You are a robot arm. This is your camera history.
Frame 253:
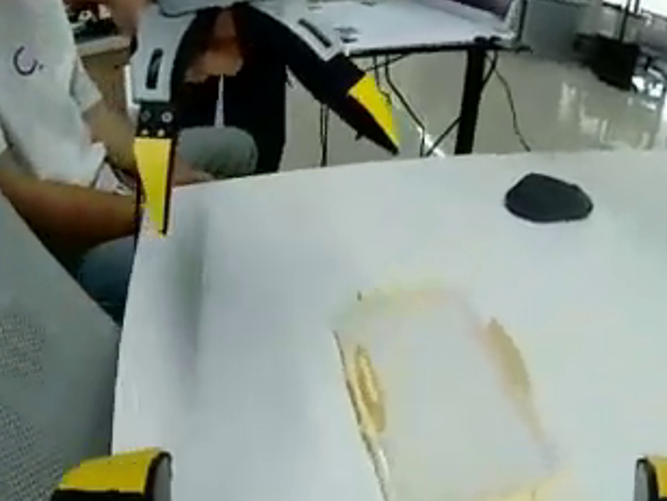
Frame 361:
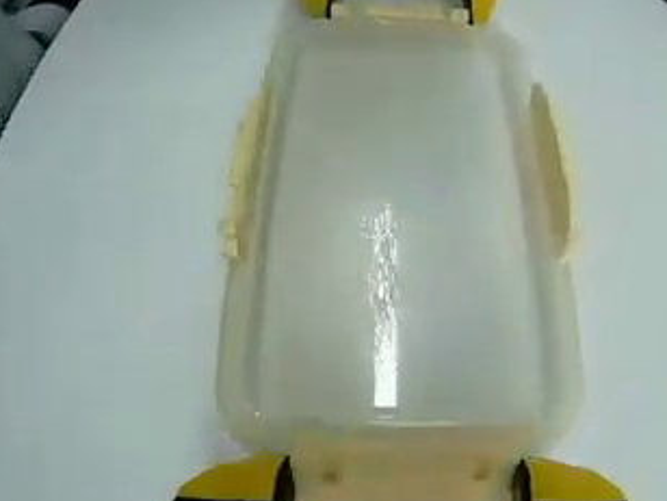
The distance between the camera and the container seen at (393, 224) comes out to 15.5 centimeters.
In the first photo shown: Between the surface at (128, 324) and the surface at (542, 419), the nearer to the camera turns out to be the surface at (542, 419).
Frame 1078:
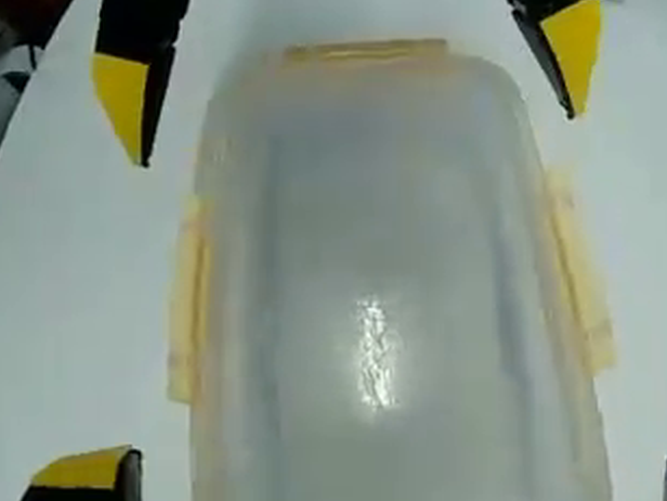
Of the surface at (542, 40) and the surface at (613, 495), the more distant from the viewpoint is the surface at (613, 495).
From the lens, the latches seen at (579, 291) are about 18.7 centimeters away.
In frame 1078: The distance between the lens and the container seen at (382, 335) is 18.6 centimeters.
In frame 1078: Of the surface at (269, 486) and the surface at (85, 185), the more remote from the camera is the surface at (85, 185).
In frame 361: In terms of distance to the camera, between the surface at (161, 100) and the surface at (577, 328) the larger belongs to the surface at (161, 100).
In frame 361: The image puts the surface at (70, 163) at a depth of 18.5 centimeters.
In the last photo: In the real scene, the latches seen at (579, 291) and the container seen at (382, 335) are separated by 9.3 centimeters, point to point.
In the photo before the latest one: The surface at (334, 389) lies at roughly 13.4 centimeters from the camera.
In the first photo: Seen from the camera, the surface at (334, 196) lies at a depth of 48.6 centimeters.
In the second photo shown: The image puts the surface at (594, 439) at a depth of 12.2 centimeters.
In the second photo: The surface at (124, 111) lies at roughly 19.4 centimeters from the camera.
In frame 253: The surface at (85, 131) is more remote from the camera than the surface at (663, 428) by 48.4 centimeters.
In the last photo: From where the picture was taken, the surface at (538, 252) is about 19.4 centimeters away.
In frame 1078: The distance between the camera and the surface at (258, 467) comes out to 17.0 centimeters.
